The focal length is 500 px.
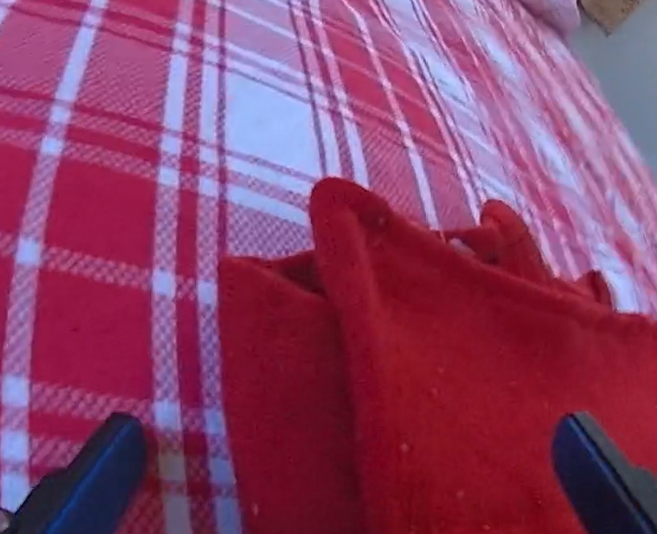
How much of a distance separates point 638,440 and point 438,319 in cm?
17.9

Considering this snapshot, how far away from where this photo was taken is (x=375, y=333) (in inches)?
5.28

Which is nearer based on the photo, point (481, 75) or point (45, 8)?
point (45, 8)

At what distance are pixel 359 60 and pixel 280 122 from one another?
11.0cm

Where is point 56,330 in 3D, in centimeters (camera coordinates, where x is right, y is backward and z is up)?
(-7.2, -11.6, -1.6)

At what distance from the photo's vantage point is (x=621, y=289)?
370 millimetres

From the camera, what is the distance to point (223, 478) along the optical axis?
12.2 centimetres

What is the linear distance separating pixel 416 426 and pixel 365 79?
0.207m

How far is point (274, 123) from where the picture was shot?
20.0 cm

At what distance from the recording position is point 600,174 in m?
0.544

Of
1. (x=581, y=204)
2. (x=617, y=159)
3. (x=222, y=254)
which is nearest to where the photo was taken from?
(x=222, y=254)

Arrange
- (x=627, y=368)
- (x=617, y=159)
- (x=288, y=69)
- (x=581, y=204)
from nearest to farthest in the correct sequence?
(x=288, y=69), (x=627, y=368), (x=581, y=204), (x=617, y=159)

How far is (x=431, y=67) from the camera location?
1.195 feet

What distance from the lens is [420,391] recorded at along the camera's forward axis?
5.73 inches

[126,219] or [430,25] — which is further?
[430,25]

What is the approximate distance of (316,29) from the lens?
0.275 m

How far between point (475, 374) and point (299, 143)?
117 mm

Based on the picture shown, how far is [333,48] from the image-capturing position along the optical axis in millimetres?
271

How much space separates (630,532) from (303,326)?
0.299ft

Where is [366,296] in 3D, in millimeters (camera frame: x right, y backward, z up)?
(11, -141, -9)

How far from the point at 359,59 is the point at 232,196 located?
0.161 meters

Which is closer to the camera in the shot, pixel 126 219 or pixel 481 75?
pixel 126 219

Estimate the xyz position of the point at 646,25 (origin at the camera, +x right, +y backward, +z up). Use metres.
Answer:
(1.308, -1.552, 1.018)
